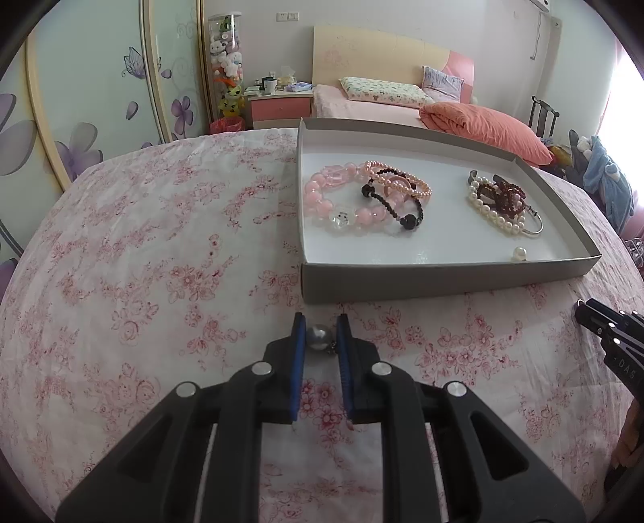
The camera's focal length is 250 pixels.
Quick one: depth of the spot at pixel (219, 256)?
=> Approximately 0.156 m.
Please tell me the depth of the loose pearl near (519, 253) as seen from the camera.
=> 0.159 m.
closer to camera: the spot at pixel (328, 157) or the grey pearl earring near (318, 336)?
=> That would be the grey pearl earring near (318, 336).
how much further is the pink-flowered cloth near (141, 261) than the shallow grey box tray near (442, 278) from the cam
=> That's about 0.026 m.
Which is closer to the camera if you compare the nightstand near (280, 104) and the spot at pixel (123, 223)?
=> The spot at pixel (123, 223) is nearer the lens.
distance camera the spot at pixel (462, 88)
=> That's 1.575 m.
